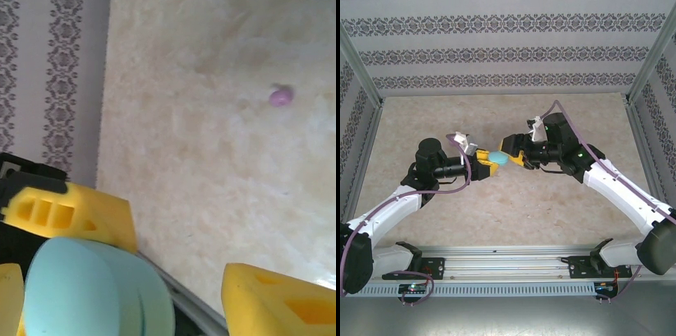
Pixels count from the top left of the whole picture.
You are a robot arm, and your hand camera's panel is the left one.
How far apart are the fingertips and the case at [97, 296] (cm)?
1.1 centimeters.
